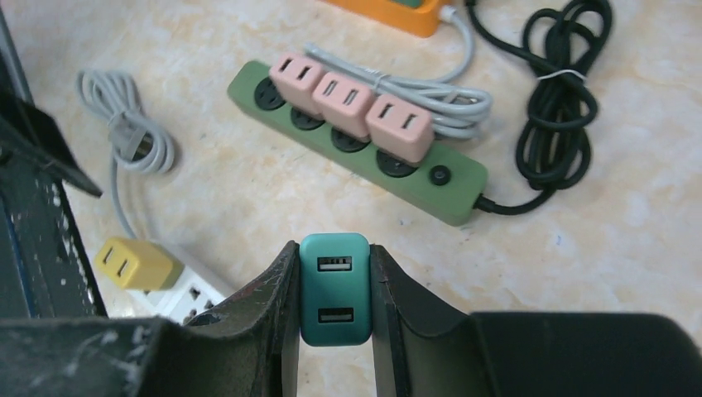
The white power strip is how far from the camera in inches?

11.3 inches.

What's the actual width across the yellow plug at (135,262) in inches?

1.5 inches.

